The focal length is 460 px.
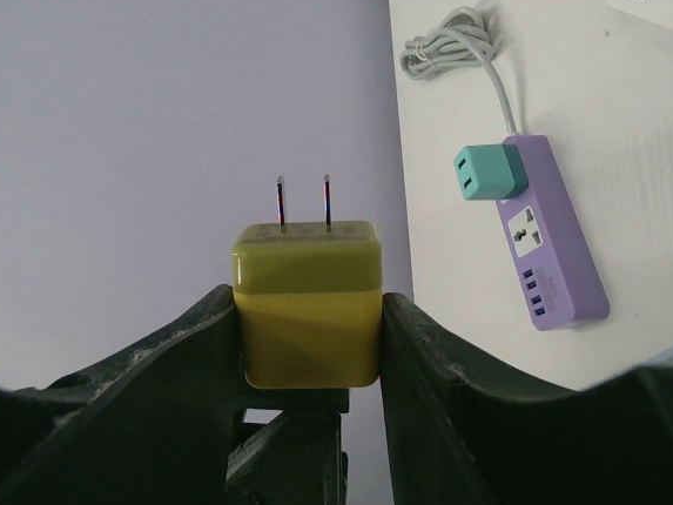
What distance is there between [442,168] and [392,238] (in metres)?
0.187

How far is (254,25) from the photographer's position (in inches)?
26.71

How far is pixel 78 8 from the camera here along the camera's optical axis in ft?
2.007

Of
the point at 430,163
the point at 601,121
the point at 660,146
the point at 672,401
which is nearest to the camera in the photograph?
the point at 672,401

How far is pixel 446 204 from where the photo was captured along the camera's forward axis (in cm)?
55.4

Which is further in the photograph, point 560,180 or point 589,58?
point 560,180

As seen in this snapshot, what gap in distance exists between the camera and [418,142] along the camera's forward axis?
0.613 m

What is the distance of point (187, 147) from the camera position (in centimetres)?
64.4

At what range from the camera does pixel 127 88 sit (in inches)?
24.64

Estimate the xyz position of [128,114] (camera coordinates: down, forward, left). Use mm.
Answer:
(-192, 625, 290)

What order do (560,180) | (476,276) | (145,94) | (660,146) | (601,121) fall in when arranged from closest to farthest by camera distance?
(660,146) < (601,121) < (560,180) < (476,276) < (145,94)

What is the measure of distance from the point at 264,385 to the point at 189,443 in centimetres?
4.9

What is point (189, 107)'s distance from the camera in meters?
0.648

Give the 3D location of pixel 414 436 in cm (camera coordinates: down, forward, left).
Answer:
(3.7, 9.5, -1.6)

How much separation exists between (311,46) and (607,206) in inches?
20.51

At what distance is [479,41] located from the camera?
438 mm

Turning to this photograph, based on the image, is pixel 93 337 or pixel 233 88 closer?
pixel 93 337

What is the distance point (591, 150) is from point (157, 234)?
1.717 feet

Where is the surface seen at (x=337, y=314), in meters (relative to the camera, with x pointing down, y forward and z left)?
(0.016, 0.123, 0.000)

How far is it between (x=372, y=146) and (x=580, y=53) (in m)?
0.399

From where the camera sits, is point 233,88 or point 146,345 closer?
point 146,345

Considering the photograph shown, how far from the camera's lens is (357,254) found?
4.62 inches
